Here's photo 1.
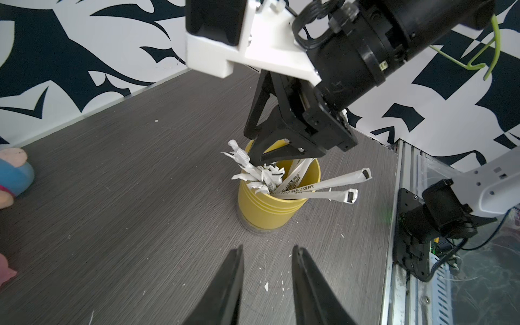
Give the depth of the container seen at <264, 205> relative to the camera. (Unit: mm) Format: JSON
{"estimate_mm": 249}
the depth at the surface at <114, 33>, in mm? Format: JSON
{"estimate_mm": 405}
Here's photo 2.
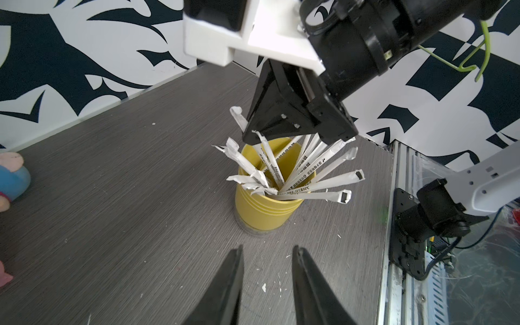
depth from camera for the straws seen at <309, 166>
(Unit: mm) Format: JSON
{"estimate_mm": 259}
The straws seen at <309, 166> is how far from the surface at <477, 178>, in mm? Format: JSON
{"estimate_mm": 281}
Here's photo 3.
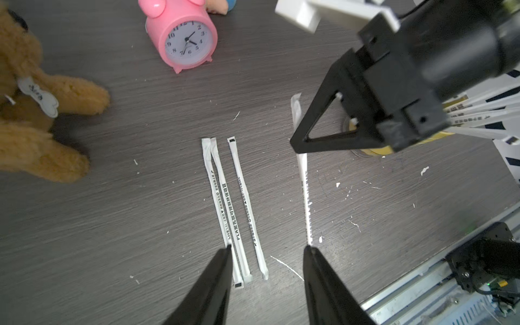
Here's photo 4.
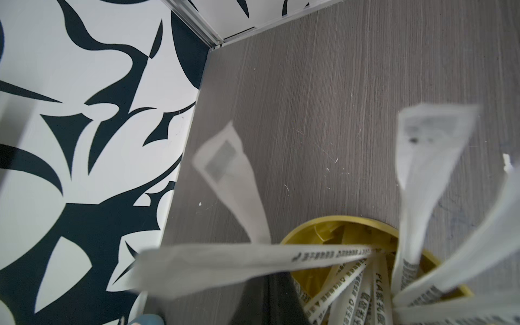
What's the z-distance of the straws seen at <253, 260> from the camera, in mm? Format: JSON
{"estimate_mm": 82}
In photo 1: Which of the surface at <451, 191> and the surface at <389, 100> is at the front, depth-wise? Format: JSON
{"estimate": "surface at <451, 191>"}
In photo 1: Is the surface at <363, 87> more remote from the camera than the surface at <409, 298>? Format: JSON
{"estimate": false}
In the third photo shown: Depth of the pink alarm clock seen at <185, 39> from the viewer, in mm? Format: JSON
{"estimate_mm": 301}
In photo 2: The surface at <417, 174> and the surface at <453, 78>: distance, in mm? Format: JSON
{"estimate_mm": 260}
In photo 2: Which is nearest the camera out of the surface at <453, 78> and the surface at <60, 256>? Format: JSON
{"estimate": "surface at <60, 256>"}
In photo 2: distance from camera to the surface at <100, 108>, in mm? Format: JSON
{"estimate_mm": 448}
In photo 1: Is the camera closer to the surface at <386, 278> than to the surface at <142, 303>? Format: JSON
{"estimate": false}
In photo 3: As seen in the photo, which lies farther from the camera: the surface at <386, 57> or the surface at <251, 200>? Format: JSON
{"estimate": "surface at <251, 200>"}
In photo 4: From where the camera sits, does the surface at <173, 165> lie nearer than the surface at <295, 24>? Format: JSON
{"estimate": false}
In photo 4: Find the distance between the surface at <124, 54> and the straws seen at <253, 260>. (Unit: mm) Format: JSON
{"estimate_mm": 498}
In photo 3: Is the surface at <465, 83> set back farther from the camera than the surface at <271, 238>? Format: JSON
{"estimate": false}
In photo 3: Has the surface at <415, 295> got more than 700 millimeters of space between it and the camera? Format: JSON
{"estimate": false}
